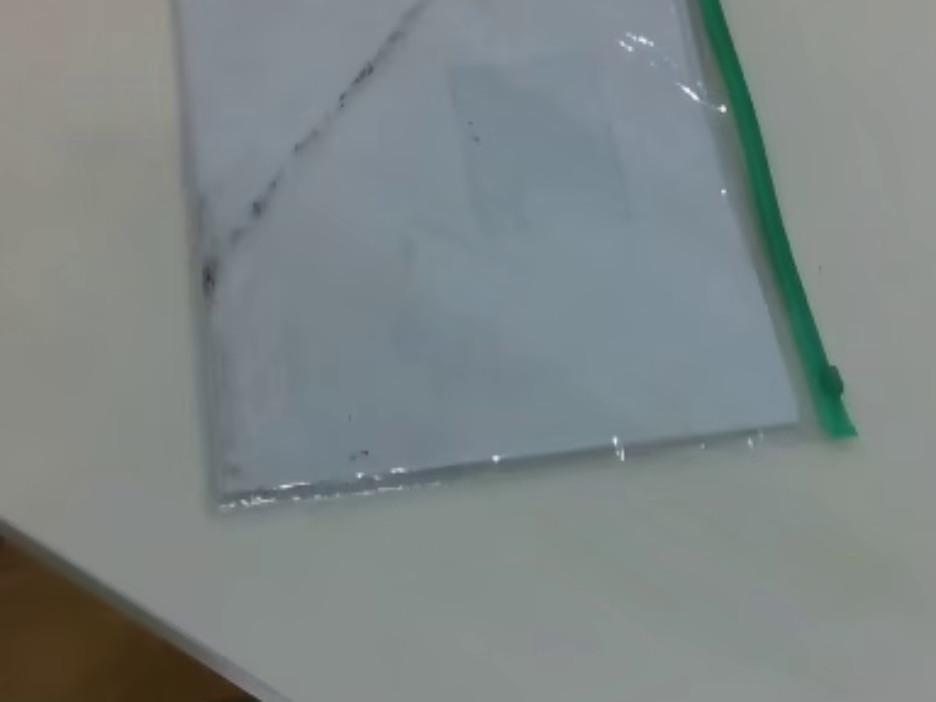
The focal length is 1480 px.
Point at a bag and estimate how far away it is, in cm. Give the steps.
Location: (461, 193)
Opposite edges: (189, 211), (758, 142)
Span in the image = √((758 - 189)² + (211 - 142)²) = 573 px
True span ≈ 23.6 cm
Depth = focal length · true span / span in the image = 1480 · 23.6 / 573 = 61.0 cm
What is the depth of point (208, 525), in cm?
52.1
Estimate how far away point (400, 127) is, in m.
0.620
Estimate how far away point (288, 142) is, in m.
0.613
